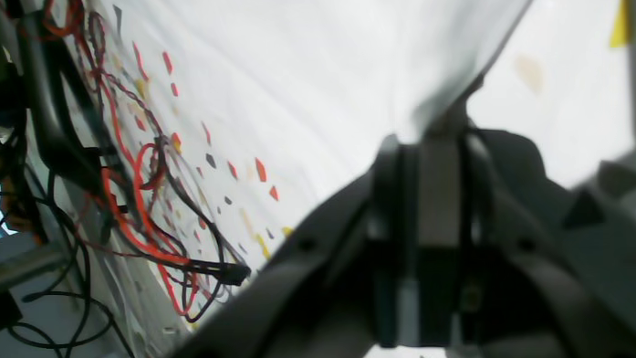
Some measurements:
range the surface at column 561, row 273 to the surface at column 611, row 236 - 2.6cm
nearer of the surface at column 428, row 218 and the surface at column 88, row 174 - The surface at column 428, row 218
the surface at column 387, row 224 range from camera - 9.2cm
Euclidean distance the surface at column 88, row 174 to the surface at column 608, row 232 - 42.0cm
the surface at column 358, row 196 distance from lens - 10.1cm
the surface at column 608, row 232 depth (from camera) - 8.8cm
